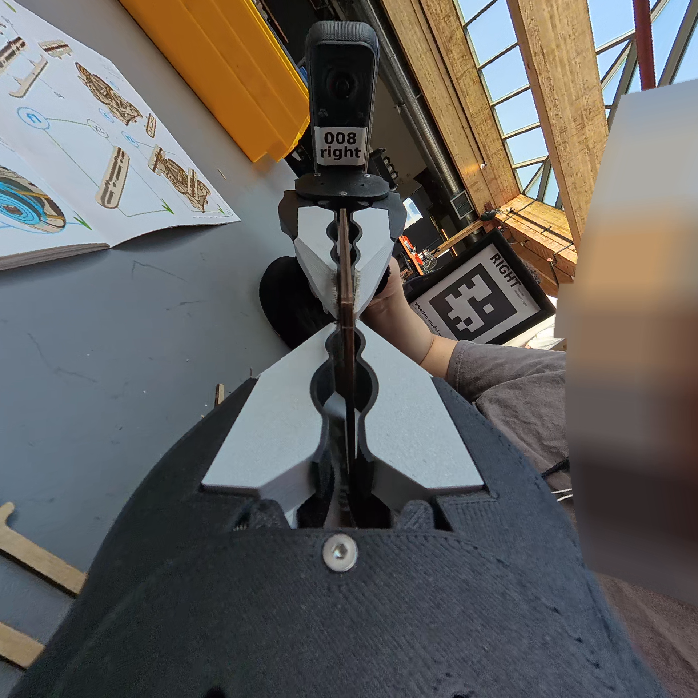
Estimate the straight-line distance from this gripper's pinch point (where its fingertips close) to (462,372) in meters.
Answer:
0.328

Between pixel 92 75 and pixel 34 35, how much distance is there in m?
0.029

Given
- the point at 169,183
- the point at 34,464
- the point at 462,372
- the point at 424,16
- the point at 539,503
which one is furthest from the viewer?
the point at 424,16

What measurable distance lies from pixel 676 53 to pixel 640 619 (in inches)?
247.34

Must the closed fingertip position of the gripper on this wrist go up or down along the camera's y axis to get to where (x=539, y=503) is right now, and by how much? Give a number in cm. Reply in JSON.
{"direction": "down", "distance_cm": 4.6}

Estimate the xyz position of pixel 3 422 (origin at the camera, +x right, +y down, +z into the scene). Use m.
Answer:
(-0.099, 0.021, 0.084)

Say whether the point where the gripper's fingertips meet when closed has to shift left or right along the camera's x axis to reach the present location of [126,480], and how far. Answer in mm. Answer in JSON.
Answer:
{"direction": "left", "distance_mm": 76}

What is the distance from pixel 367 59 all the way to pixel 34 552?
26.8 cm

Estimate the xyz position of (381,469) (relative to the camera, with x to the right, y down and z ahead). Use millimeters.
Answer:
(8, 28, 69)

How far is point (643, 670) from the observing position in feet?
0.135

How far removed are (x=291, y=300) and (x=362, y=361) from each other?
0.500 ft

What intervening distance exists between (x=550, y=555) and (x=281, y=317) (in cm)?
20.5

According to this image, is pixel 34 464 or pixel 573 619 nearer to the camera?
pixel 573 619

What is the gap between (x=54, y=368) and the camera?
100 millimetres

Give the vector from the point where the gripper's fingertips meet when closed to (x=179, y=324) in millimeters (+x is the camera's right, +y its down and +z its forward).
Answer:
(-88, 1, 1)

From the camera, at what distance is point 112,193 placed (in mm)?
150

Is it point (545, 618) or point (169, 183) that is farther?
point (169, 183)

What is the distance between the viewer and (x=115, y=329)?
0.407 ft

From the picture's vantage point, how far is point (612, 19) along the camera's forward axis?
3.533 metres

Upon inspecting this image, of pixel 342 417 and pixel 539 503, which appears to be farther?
pixel 342 417

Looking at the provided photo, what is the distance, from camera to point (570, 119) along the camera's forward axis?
3346mm

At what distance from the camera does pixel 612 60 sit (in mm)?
3919

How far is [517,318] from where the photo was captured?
71.5 cm

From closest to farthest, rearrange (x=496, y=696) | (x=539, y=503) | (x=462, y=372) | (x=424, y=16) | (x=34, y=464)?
(x=496, y=696)
(x=539, y=503)
(x=34, y=464)
(x=462, y=372)
(x=424, y=16)

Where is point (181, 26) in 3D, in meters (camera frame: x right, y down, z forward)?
(-0.174, -0.337, 0.306)

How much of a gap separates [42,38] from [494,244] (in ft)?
2.402

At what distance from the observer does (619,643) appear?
43 millimetres
